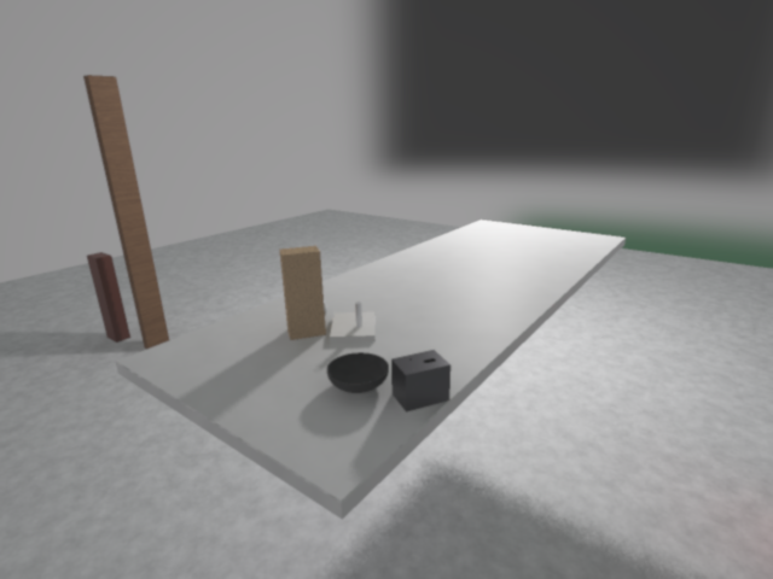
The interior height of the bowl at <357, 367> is 31 millimeters.
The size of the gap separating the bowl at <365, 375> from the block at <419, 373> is 11 millimeters.
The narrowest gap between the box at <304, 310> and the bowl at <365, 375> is 165 millimeters.
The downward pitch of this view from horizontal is 20 degrees.
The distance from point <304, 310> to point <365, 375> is 222 millimeters.
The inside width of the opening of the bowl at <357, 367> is 107 millimeters.
